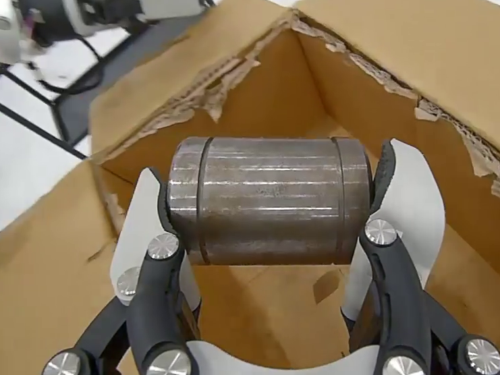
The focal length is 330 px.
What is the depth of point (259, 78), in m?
0.314
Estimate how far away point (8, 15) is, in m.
0.248
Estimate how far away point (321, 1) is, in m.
0.292
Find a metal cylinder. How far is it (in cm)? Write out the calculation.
Location: (245, 202)
Endpoints: (269, 139), (269, 264)
Size in the image = 264 - 139 = 125 px
Actual size ≈ 4.4 cm
Depth = focal length × actual size / size in the image = 330 × 4.4 / 125 = 11.6 cm
